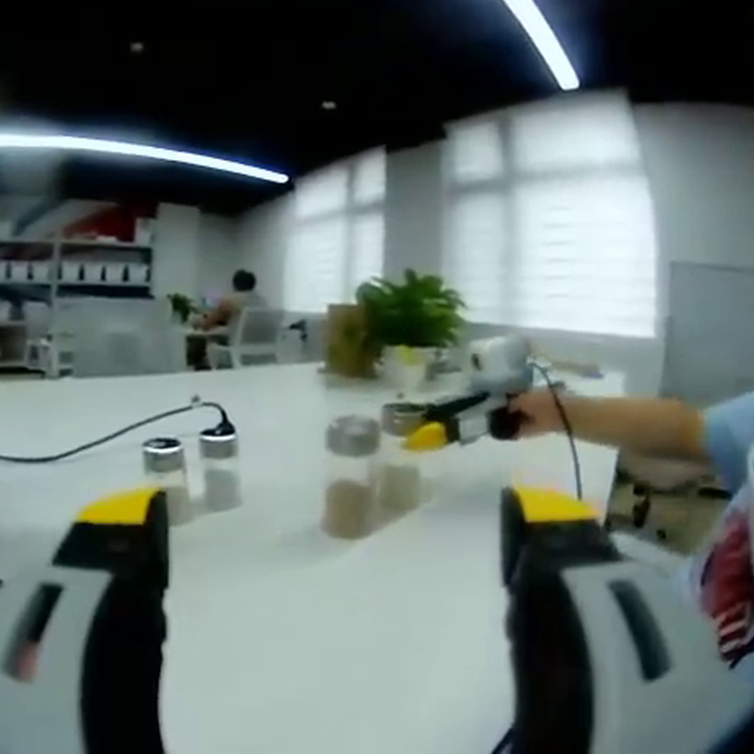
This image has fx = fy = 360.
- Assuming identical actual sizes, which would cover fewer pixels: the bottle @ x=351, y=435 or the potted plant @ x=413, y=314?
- the potted plant
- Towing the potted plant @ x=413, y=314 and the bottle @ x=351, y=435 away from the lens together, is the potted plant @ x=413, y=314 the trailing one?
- no
